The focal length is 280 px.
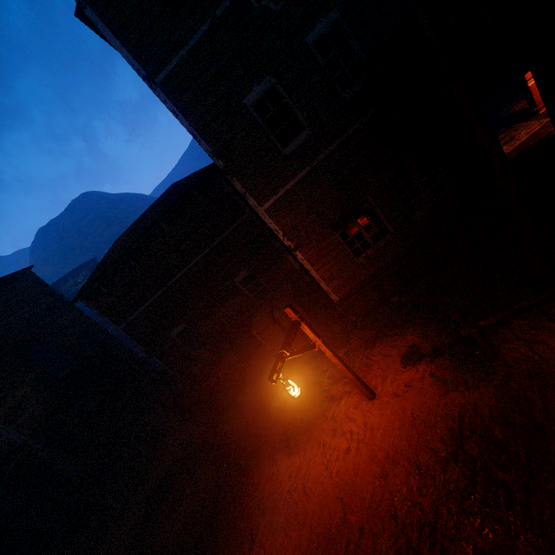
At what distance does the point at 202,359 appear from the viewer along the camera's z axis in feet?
37.6

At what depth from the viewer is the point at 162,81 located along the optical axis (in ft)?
22.5

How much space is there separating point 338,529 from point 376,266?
6566mm

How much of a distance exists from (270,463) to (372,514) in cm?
328

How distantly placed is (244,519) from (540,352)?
759cm

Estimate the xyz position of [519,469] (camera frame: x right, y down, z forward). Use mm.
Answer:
(3719, 2947, 4258)

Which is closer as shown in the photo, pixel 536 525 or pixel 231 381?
pixel 536 525

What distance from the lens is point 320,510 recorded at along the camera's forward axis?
5.83 meters

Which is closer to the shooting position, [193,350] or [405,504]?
[405,504]

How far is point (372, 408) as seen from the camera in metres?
6.75

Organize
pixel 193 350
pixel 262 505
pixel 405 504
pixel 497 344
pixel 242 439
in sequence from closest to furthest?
pixel 405 504
pixel 497 344
pixel 262 505
pixel 242 439
pixel 193 350

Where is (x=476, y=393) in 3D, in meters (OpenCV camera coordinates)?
(3.90, 2.27, 5.44)

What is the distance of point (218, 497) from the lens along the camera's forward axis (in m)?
8.02

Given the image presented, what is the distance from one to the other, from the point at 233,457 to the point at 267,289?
656 centimetres

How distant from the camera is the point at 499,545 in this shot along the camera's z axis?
385 centimetres

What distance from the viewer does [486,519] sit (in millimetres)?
4105

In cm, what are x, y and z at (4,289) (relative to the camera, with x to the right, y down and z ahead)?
(-1523, 65, 1550)

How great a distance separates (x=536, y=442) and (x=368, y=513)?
3.11 meters

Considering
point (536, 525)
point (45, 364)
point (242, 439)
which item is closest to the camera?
point (536, 525)

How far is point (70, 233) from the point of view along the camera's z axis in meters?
76.4

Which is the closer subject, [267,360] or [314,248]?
[314,248]

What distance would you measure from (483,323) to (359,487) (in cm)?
412

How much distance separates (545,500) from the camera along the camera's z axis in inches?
152
